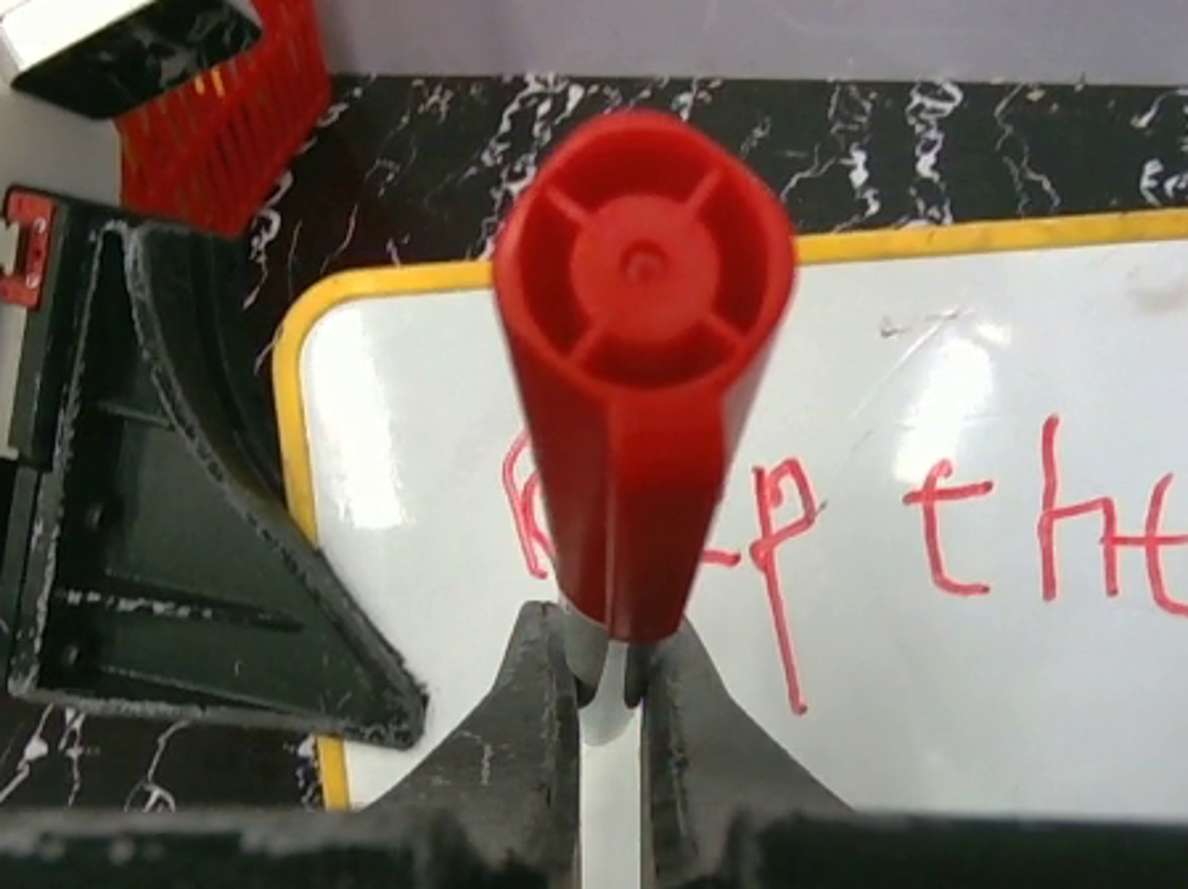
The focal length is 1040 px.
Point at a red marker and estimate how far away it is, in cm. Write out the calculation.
Pixel: (641, 363)
Edge pixels: (504, 331), (742, 411)
Size in the image = √((742 − 504)² + (411 − 331)²) = 251 px
Actual size ≈ 1.3 cm
Depth = focal length × actual size / size in the image = 1040 × 1.3 / 251 = 5.4 cm
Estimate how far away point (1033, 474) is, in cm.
21.2
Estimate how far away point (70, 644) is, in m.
0.21
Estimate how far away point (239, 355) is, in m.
0.23
